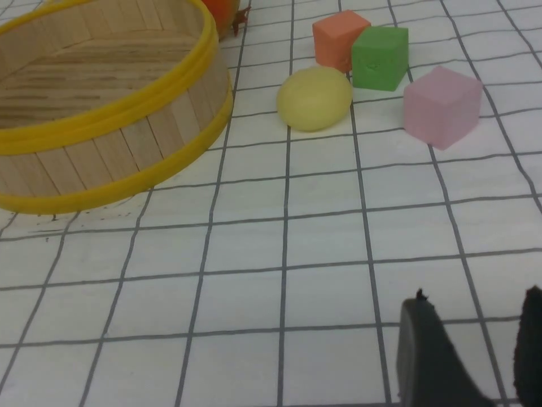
- distance camera to the spot at pixel (322, 34) (centimetres): 41.1
- camera range to the spot at pixel (395, 195) (centimetres): 31.6
- the steamer basket at pixel (70, 164) distance to camera (centimetres): 32.6
- the spot at pixel (139, 104) z distance from camera (centimetres): 32.2
- camera depth of the spot at pixel (29, 235) (centimetres): 36.1
- the spot at pixel (276, 325)–the steamer basket at pixel (70, 164) distance (centimetres): 16.7
- the spot at pixel (276, 325) distance from viewpoint (centimetres): 26.6
